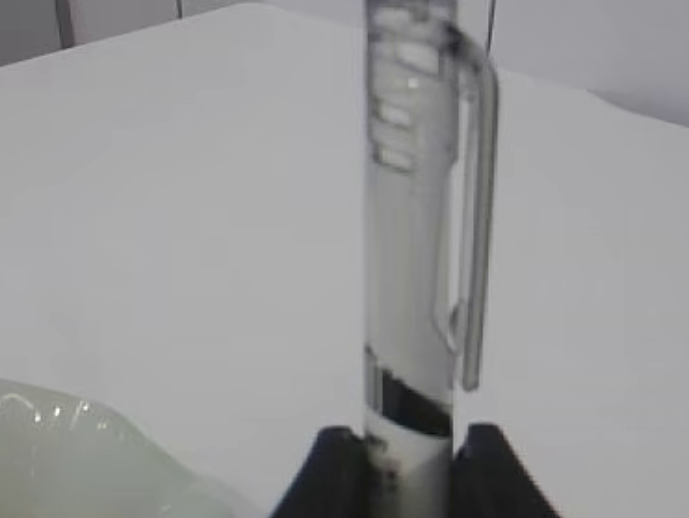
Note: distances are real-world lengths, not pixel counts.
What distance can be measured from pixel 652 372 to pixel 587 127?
336 mm

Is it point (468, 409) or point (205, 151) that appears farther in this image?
point (205, 151)

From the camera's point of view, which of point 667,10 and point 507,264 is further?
point 667,10

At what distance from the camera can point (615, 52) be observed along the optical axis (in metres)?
0.787

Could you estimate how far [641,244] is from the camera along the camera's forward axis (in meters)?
0.573

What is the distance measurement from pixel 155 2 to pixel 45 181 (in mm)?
589

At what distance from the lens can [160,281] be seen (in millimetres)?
520

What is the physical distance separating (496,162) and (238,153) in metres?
0.191

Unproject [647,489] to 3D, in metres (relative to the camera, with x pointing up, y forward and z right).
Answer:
(-0.099, 0.385, 0.130)

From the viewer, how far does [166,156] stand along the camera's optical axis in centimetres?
66.5

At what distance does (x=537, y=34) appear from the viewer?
82.8cm

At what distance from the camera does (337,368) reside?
1.488 ft

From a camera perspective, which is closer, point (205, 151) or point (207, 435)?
point (207, 435)

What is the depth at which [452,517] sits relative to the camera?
0.107 meters

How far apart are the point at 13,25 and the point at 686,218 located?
955 mm

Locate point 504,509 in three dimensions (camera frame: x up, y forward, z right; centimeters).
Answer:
(-2.6, 9.2, 1.6)

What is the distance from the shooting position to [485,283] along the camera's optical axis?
1.697ft

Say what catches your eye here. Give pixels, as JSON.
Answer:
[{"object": "clear pen", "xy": [413, 223]}]
